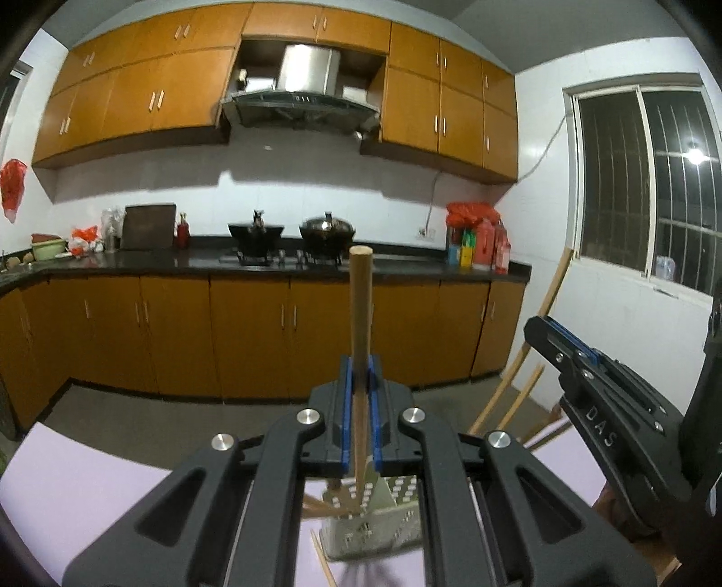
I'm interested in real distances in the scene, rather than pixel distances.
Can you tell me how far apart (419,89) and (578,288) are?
157.0cm

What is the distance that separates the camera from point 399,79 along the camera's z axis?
1306 millimetres

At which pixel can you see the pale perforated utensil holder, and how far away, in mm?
[375,519], 179 mm

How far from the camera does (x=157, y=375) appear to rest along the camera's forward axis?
3.758ft

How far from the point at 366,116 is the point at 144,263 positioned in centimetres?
141.2

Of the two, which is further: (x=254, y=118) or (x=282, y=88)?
(x=254, y=118)

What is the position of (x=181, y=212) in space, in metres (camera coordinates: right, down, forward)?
(-1.163, -0.538, 1.479)

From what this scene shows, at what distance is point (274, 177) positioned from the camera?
5.292ft

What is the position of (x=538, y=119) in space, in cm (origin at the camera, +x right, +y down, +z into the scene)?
(131.9, -129.5, 141.6)

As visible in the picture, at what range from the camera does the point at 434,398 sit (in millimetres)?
1613

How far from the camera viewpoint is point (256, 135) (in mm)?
1501

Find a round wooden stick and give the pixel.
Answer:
(361, 312)

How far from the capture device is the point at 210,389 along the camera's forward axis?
1.260 m

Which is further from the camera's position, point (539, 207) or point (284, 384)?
point (539, 207)

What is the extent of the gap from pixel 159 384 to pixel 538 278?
2431 millimetres

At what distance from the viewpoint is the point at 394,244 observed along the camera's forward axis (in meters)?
1.958

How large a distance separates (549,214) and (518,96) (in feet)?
3.503

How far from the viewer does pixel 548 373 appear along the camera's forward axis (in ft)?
4.841

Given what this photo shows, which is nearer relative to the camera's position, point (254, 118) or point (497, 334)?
point (254, 118)
